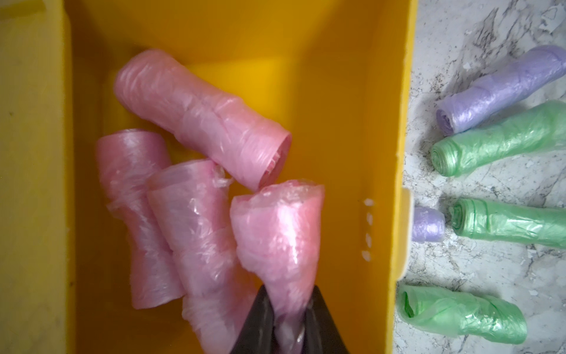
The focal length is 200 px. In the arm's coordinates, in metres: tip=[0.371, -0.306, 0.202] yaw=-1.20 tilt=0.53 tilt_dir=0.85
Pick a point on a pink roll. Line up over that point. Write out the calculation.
Pink roll: pixel (209, 118)
Going straight down, the gripper lands at: (286, 293)
Offset right in the picture: about -0.042 m
Offset up in the picture: about 0.082 m
Picture right, in the arm's axes = (cos(yaw), sin(yaw)) = (cos(-1.20), sin(-1.20)) = (0.362, -0.932)
Picture up, in the arm's axes = (-sin(yaw), cos(yaw)) = (0.932, 0.362)
Move = offset right * picture right + offset up * picture up = -0.042 * (0.362, -0.932) + 0.082 * (0.932, 0.362) = (0.061, 0.069) m
Goal = tip + move = (0.371, -0.306) + (0.061, 0.069) = (0.432, -0.237) m
Length of the move = sqrt(0.061^2 + 0.069^2) = 0.092 m
Lined up before moving (within 0.02 m)? 0.092 >= 0.02, so no
